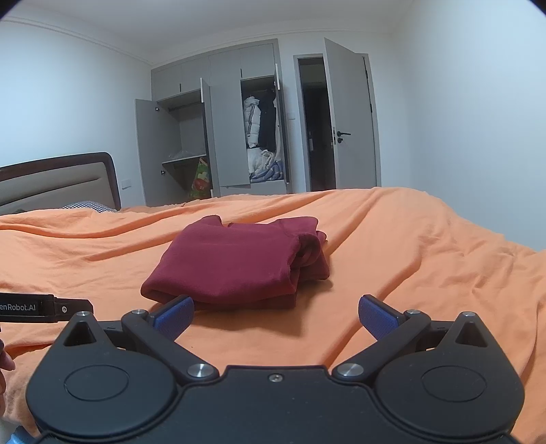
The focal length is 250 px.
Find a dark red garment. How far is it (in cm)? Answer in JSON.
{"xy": [241, 265], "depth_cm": 30.1}
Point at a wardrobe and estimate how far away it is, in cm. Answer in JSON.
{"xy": [192, 119], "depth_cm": 360.0}
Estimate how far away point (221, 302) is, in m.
0.270
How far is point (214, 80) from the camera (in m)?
2.802
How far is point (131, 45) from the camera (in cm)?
223.7
